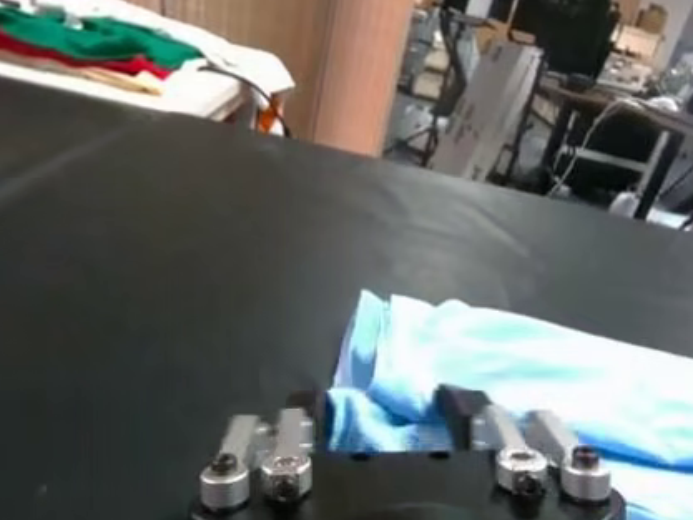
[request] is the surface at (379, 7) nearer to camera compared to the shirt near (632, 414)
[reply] Nope.
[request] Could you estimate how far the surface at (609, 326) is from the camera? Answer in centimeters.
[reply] Roughly 34.4 centimeters.
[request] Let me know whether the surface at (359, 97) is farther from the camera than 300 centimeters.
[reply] Nope.
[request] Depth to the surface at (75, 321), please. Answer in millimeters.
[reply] Roughly 249 millimeters.
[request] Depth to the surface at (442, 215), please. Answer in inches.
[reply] Roughly 18.0 inches.
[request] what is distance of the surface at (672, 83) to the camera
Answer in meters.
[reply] Roughly 2.820 meters.
